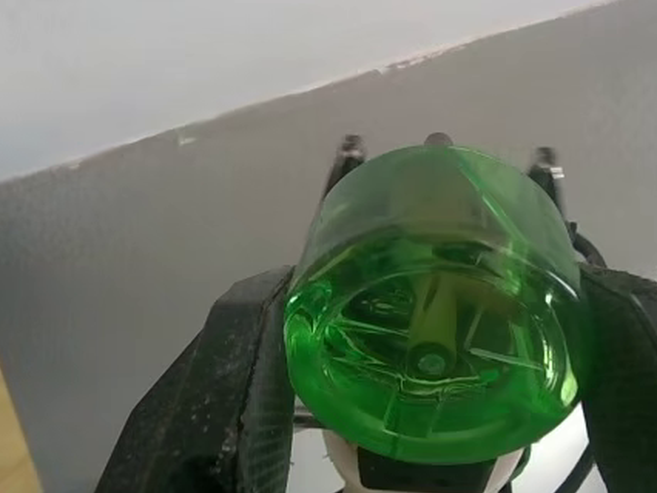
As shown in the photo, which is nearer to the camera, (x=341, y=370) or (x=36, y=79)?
(x=341, y=370)

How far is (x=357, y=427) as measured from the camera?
9.0 centimetres

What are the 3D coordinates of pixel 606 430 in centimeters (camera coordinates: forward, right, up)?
(8.0, 3.7, -2.5)

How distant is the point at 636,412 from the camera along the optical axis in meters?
0.071

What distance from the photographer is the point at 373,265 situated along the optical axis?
3.03 inches

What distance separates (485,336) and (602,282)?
1.9 cm

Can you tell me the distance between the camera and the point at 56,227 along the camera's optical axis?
0.745 meters

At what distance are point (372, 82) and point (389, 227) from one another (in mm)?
642

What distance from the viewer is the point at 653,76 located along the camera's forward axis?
0.707 m

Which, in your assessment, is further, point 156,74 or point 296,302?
point 156,74

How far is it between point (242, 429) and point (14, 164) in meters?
0.702

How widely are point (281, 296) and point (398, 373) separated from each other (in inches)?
0.78

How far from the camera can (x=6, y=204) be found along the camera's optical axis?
736 millimetres

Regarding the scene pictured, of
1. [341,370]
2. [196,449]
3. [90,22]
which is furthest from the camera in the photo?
[90,22]

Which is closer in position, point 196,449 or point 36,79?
point 196,449

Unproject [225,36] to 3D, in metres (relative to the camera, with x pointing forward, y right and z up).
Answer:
(0.527, -0.088, 0.181)

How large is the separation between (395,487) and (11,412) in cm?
39.1

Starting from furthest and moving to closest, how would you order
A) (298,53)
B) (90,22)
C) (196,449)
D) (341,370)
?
(298,53) > (90,22) > (341,370) > (196,449)

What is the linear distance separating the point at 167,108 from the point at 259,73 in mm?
106

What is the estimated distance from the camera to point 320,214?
0.096 metres

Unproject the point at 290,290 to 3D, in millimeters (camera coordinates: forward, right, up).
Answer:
(82, -5, -6)

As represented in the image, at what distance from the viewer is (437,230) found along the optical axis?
74mm

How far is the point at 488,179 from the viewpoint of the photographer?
0.088 metres
